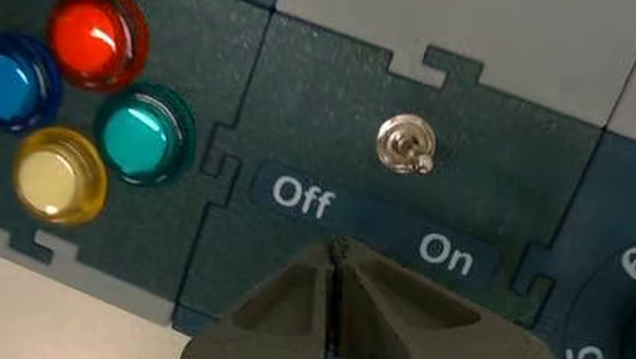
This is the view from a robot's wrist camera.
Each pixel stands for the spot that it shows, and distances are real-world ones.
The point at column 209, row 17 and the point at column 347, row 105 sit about 0.05 m from each other.
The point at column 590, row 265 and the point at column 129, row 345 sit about 0.22 m from each other.
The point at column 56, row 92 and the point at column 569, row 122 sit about 0.16 m from each other.
